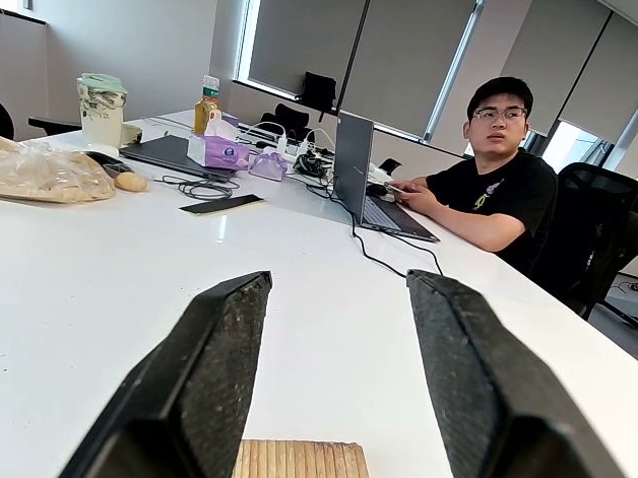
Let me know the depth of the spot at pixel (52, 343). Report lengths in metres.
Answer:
0.249 metres
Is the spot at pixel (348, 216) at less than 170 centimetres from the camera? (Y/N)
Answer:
Y
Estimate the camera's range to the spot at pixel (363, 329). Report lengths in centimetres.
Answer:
38.2 centimetres
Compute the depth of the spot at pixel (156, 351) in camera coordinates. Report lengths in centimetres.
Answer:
6.0 centimetres
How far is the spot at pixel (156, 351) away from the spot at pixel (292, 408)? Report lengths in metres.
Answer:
0.228 metres
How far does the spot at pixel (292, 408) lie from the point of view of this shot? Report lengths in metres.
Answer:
0.252 metres
